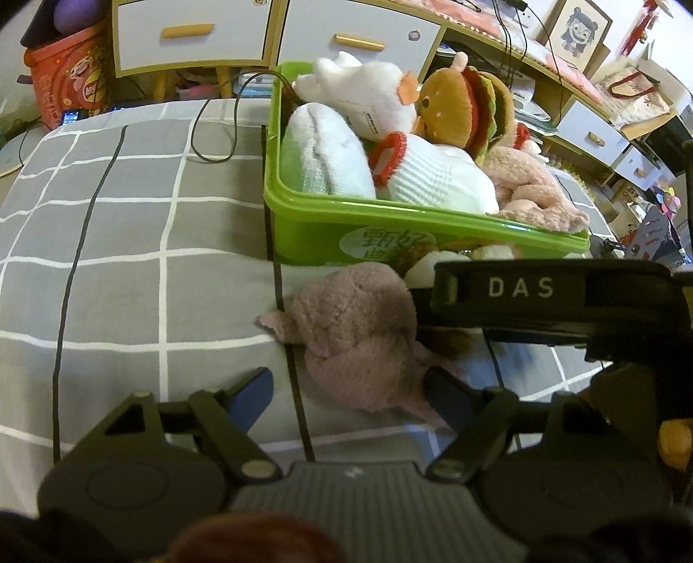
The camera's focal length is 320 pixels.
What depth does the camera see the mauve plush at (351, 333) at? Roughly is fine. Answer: About 14 cm from the camera.
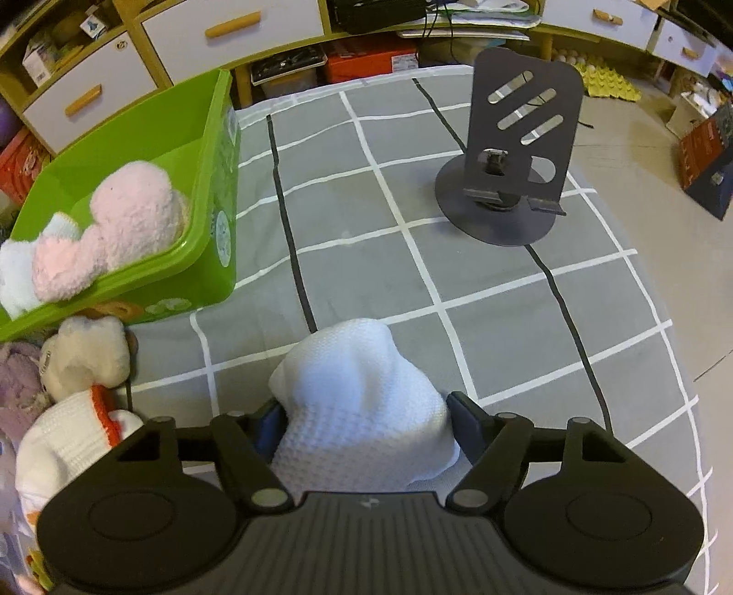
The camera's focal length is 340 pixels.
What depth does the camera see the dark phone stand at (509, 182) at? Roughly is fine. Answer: About 16 cm from the camera.
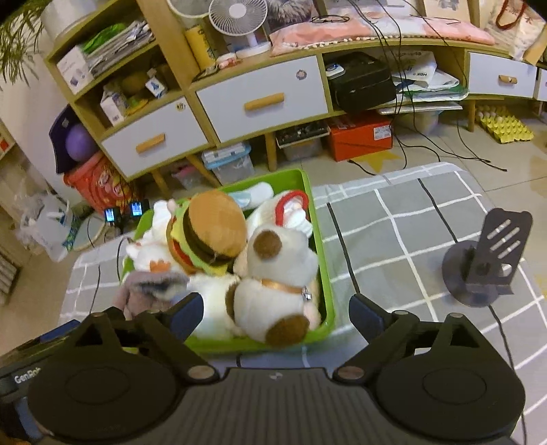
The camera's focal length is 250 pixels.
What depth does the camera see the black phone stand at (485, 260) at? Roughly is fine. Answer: About 17 cm from the camera.
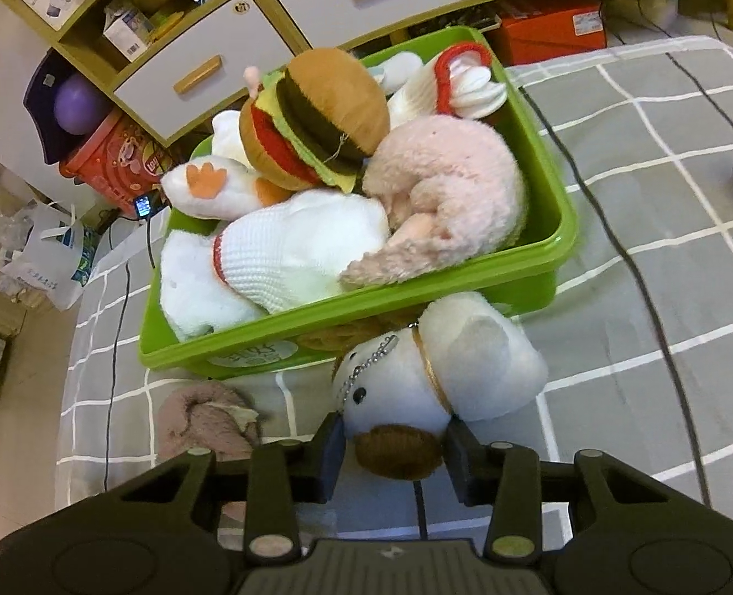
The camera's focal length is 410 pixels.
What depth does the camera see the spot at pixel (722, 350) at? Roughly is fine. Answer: About 15 cm from the camera.
